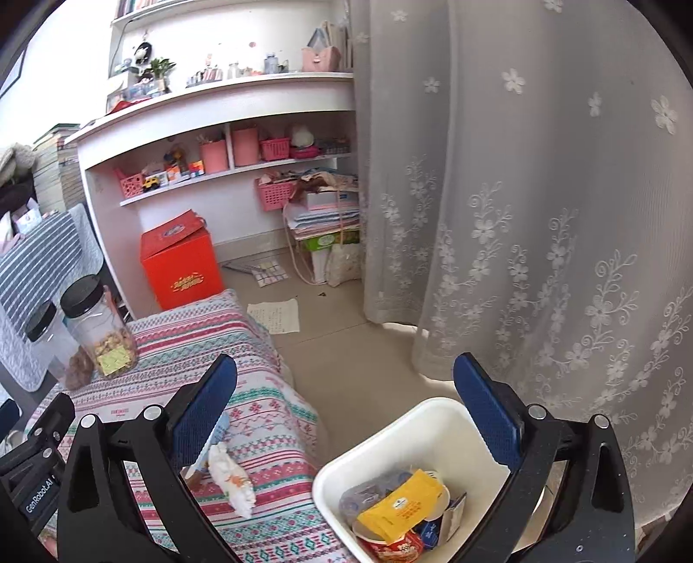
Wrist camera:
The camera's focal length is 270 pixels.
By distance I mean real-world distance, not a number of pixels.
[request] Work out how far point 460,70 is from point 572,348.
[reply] Roughly 42.6 cm
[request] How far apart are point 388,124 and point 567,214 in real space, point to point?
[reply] Roughly 40.8 cm
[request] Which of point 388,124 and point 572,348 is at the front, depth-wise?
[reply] Point 572,348
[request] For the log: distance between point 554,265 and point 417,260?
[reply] Roughly 36.4 cm
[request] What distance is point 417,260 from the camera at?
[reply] Roughly 66.2 cm
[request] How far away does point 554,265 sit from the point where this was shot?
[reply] Roughly 33.3 cm
